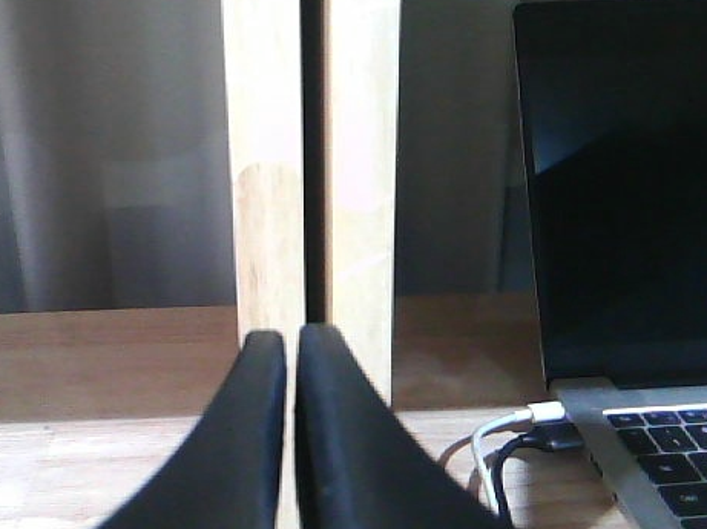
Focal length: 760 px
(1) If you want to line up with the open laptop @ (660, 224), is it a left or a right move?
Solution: right
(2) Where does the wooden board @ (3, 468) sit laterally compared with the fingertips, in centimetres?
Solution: left: 14.1 cm
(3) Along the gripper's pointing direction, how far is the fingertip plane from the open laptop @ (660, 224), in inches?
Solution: 11.3 in
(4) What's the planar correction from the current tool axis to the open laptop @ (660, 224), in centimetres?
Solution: right: 21.1 cm, down: 10.4 cm
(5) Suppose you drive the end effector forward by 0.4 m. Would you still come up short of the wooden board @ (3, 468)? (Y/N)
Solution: N
